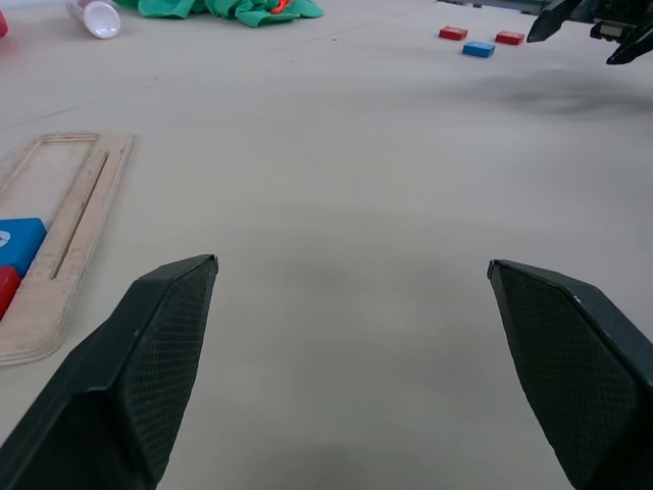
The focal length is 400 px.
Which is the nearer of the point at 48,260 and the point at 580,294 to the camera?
the point at 580,294

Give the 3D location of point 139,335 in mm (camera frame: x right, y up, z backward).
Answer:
(-29, -14, -62)

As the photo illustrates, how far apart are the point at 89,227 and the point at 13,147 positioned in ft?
0.397

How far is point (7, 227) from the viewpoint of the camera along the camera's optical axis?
17.7cm

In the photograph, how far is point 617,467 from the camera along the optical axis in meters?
0.060

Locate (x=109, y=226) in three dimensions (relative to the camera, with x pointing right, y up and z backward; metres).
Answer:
(-0.102, 0.010, -0.188)

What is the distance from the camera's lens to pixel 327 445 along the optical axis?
9.4 cm

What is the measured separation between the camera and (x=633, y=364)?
0.191 ft

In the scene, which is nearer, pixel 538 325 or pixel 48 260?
pixel 538 325

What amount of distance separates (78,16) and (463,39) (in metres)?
0.470

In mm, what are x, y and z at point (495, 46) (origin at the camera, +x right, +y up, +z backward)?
(200, 238, -468)

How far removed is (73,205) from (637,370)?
0.226 meters

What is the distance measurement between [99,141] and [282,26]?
36.2cm

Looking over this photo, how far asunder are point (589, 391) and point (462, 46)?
0.524m

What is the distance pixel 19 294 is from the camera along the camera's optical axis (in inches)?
5.95

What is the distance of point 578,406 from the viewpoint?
0.066 metres

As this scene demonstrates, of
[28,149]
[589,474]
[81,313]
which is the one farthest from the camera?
[28,149]

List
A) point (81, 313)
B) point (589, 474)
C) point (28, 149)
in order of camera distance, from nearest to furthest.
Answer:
point (589, 474) → point (81, 313) → point (28, 149)

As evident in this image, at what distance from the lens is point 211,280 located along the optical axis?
0.097 metres

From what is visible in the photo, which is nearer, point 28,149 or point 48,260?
point 48,260

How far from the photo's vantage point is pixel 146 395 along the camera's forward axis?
63 mm

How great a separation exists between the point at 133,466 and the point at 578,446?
7.2cm

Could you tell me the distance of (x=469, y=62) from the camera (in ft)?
1.439
